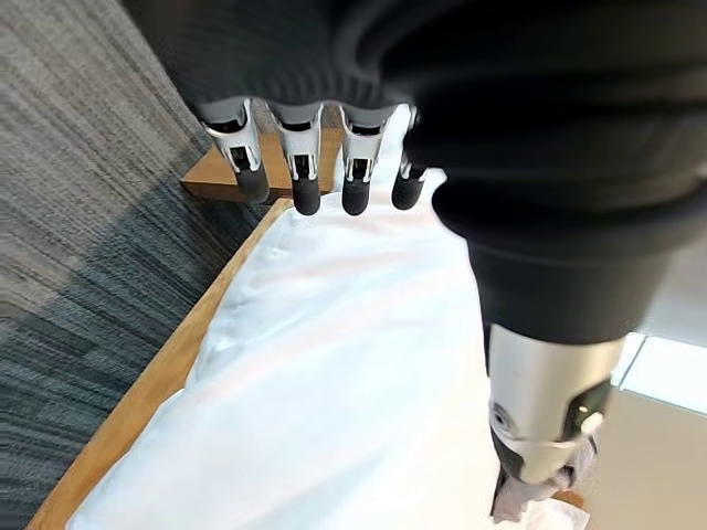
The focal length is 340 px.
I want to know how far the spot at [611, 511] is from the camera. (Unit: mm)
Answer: 1283 mm
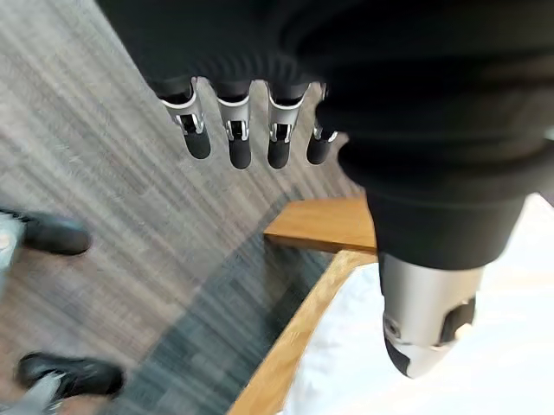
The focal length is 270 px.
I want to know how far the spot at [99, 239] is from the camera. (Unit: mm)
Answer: 560 mm
